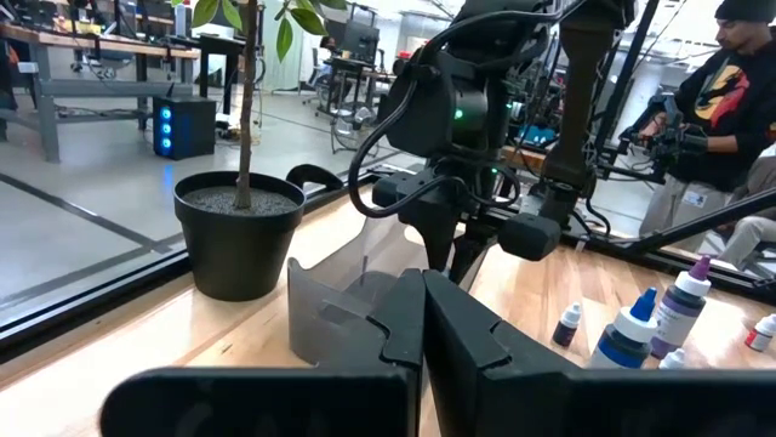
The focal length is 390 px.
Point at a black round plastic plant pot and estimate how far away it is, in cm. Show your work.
Location: (235, 243)
Opposite edges: (184, 236), (291, 236)
Size in the image = 291 - 184 = 107 px
Physical size ~ 9.3 cm
Distance = focal length * physical size / size in the image = 390 * 9.3 / 107 = 33.9 cm
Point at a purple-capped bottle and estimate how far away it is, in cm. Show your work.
Location: (683, 302)
Opposite edges: (653, 356), (707, 258)
Size in the image = sqrt((707 - 653)**2 + (356 - 258)**2) = 112 px
Physical size ~ 12.3 cm
Distance = focal length * physical size / size in the image = 390 * 12.3 / 112 = 42.8 cm
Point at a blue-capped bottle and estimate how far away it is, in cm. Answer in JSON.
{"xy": [623, 347], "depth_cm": 30.5}
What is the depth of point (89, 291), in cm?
32.4
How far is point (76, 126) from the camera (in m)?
3.28
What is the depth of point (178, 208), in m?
0.34
